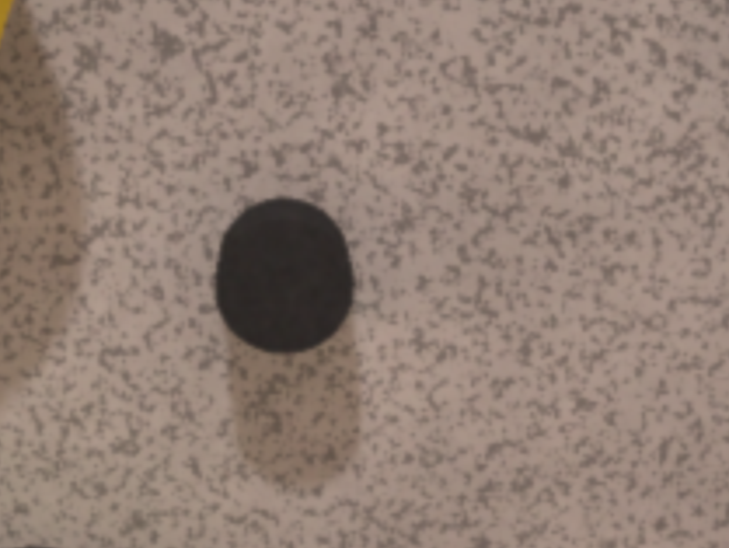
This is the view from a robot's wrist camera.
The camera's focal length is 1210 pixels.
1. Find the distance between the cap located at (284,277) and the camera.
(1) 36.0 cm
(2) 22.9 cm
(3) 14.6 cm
1
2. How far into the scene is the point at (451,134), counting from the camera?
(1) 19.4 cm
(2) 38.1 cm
2
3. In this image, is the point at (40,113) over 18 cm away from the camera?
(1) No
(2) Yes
2
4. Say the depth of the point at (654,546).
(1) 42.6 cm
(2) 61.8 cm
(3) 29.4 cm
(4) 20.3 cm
1
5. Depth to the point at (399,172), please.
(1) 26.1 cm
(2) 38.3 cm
2
